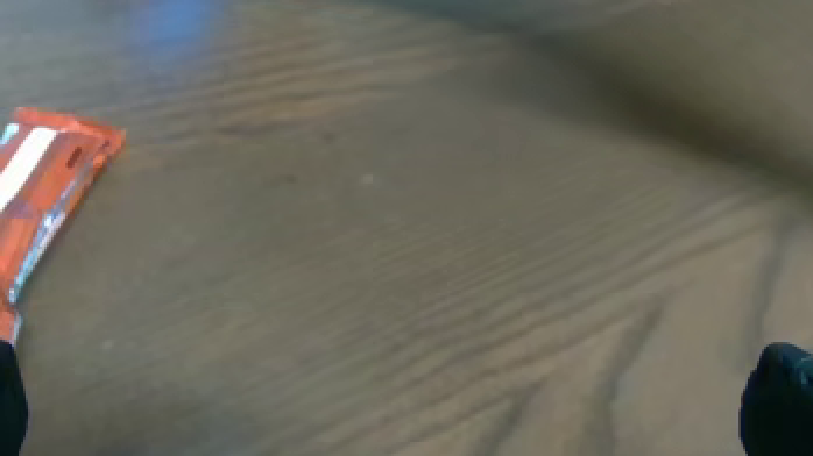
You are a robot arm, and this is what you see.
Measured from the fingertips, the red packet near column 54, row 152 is 30.1 centimeters away.
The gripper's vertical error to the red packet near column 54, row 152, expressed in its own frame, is 9.9 centimeters down.
